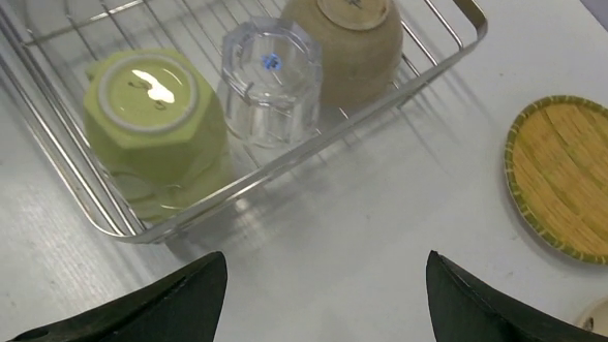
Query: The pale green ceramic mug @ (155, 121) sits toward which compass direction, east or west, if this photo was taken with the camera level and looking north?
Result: West
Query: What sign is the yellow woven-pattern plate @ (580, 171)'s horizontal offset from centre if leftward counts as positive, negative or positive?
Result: Negative
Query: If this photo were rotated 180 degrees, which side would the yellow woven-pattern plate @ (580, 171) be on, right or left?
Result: Left
